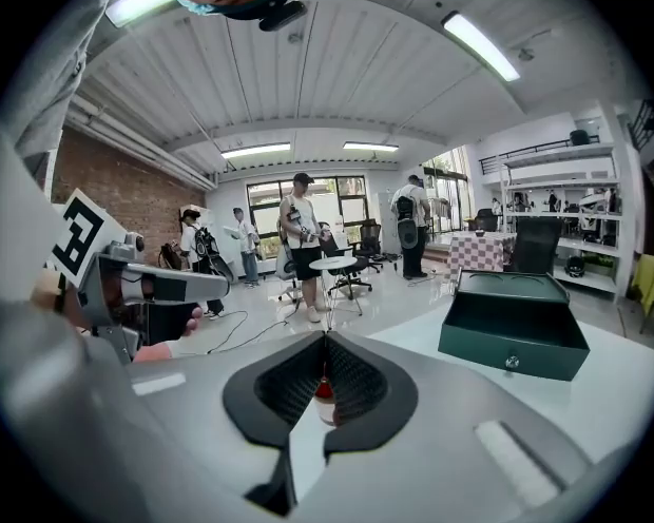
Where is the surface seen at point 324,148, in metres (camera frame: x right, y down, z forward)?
(-0.063, -2.701, 3.318)

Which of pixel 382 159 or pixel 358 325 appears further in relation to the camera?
pixel 382 159

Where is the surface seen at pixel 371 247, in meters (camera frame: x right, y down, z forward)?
(1.044, -0.331, 3.633)

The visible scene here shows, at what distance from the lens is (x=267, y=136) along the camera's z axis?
2.455 meters

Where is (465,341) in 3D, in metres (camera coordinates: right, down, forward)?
(0.212, 0.124, 0.185)

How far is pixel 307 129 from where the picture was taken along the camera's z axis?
7.155 feet

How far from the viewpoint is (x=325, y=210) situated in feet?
15.681

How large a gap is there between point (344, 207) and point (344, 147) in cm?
227.7

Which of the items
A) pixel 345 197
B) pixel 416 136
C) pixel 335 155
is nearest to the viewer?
pixel 416 136

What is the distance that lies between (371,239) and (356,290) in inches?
61.30

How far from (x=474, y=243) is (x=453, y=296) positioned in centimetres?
80.6

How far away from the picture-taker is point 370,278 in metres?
3.000

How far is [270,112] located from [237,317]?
10.306 feet

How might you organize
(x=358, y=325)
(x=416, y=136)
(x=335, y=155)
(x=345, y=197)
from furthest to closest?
(x=345, y=197) → (x=335, y=155) → (x=416, y=136) → (x=358, y=325)

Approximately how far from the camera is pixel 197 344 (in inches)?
58.06

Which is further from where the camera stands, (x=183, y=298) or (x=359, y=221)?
(x=359, y=221)

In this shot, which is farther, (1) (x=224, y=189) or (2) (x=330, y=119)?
(1) (x=224, y=189)

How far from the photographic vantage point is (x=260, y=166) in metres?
3.753

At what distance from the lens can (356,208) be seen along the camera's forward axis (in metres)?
4.948

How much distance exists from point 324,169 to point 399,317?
4.229 metres

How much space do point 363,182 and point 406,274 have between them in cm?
349.4

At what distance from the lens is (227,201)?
12.823 feet

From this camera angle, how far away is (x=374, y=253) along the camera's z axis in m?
3.477
